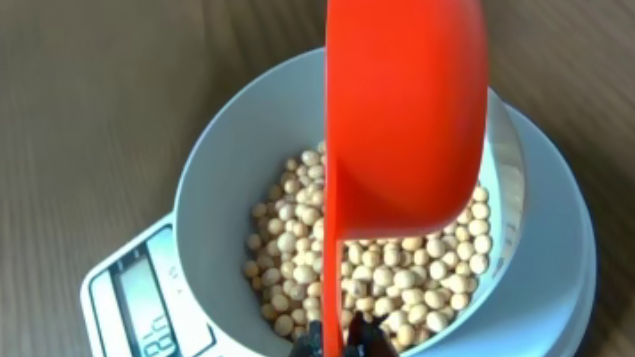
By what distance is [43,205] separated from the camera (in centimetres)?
34.4

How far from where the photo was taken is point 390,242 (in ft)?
0.68

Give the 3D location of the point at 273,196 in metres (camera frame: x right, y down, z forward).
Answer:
(-0.018, 0.007, 0.235)

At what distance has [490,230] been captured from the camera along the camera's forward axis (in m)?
0.20

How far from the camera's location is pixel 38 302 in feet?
1.02

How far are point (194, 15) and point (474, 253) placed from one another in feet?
0.86

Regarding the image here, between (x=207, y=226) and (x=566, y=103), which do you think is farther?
(x=566, y=103)

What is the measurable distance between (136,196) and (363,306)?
0.578 ft

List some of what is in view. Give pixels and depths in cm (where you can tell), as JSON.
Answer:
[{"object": "white digital scale", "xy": [157, 329], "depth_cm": 26.0}, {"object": "orange plastic scoop", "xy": [406, 89]}]

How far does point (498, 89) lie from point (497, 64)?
0.02 m

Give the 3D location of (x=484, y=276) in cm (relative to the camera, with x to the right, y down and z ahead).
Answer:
(5.6, 3.3, 19.3)

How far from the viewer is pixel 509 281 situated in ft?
0.66

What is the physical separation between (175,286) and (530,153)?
0.16 metres

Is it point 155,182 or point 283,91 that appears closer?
point 283,91

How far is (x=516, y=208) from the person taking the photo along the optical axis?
0.544 feet

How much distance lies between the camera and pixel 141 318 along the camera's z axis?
26.6 cm

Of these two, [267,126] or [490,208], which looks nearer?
[490,208]

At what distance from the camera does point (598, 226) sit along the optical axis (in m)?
0.24
